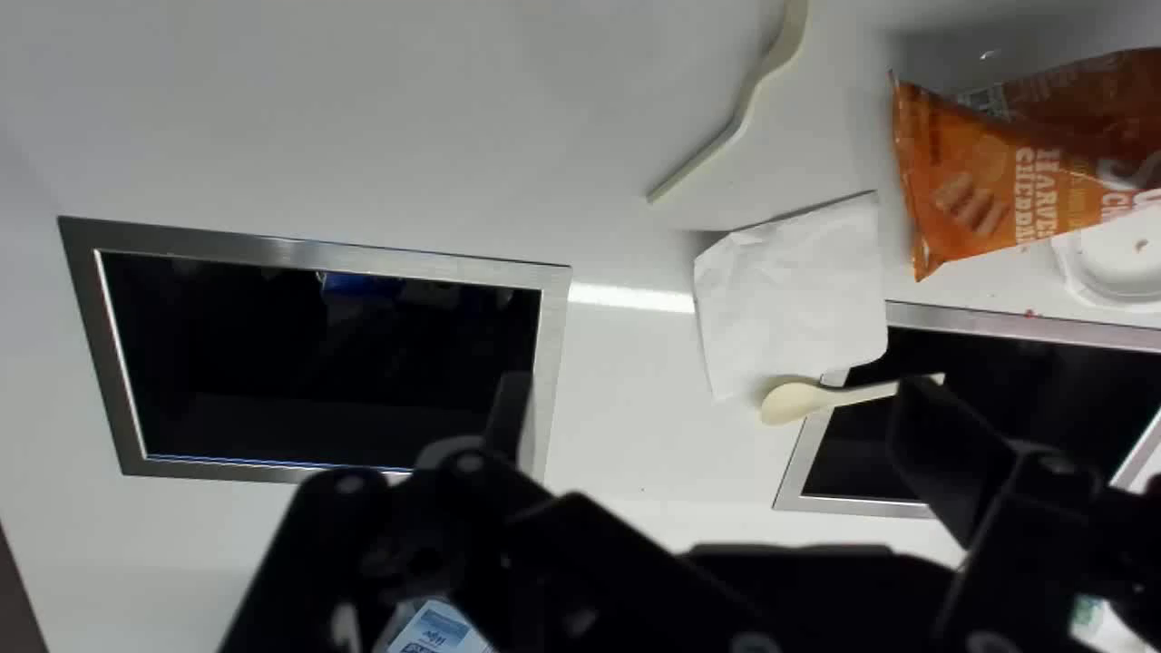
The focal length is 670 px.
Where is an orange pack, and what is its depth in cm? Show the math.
Position in the image: (1007, 177)
Edge pixels: (1023, 77), (1044, 238)
Size in pixels = sqrt((1044 - 1023)^2 + (238 - 77)^2) = 162 px
Real size ≈ 8.6 cm
Distance = focal length * real size / size in pixels = 670 * 8.6 / 162 = 35.6 cm
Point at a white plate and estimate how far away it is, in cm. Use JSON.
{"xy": [1109, 264], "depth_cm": 43.2}
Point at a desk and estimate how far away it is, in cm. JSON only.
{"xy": [363, 109], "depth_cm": 35.8}
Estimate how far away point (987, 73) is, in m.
0.368
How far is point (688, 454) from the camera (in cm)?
49.3
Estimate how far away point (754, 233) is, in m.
0.405
